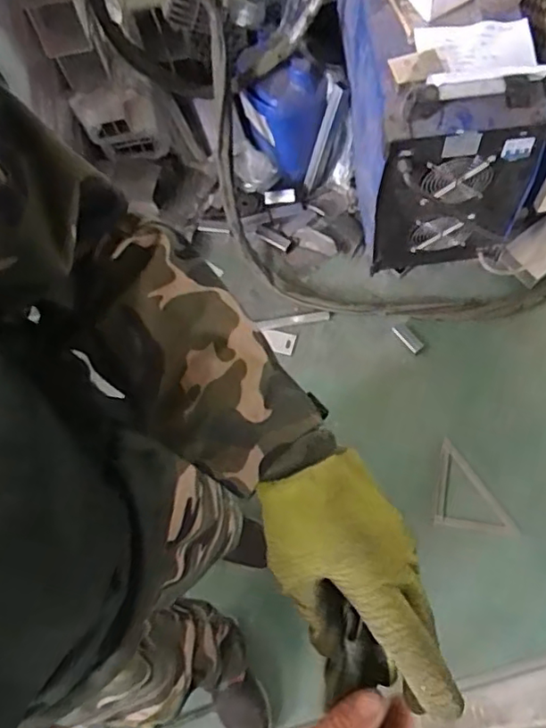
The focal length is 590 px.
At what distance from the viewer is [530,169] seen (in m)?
1.066

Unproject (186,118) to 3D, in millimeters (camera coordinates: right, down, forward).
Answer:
(-208, -627, 1576)

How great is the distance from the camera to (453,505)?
4.253ft

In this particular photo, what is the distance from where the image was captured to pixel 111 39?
4.750 ft

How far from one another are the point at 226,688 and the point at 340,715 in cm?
99.2

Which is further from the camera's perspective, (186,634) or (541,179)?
(541,179)

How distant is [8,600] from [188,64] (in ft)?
4.701

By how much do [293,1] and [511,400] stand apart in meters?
1.002

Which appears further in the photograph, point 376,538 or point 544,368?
point 544,368

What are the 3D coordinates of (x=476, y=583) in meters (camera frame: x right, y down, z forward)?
(0.444, 0.475, 1.219)

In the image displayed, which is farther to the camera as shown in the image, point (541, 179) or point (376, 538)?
point (541, 179)

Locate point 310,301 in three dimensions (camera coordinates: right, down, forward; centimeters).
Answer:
(10.1, -15.1, 146.2)

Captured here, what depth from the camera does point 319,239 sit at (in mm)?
1488

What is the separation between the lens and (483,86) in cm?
93.6

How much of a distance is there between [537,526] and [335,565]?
109.4 cm

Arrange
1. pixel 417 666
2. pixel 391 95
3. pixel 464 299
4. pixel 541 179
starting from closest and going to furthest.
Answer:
pixel 417 666, pixel 391 95, pixel 541 179, pixel 464 299

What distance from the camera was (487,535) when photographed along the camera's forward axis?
4.108ft

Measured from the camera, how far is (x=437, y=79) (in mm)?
929

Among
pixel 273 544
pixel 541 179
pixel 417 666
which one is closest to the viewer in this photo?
pixel 417 666

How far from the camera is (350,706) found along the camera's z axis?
1.119 feet

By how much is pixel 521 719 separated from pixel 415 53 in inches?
42.54

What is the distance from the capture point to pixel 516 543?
1.232 m

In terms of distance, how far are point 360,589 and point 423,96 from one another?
86.2 cm
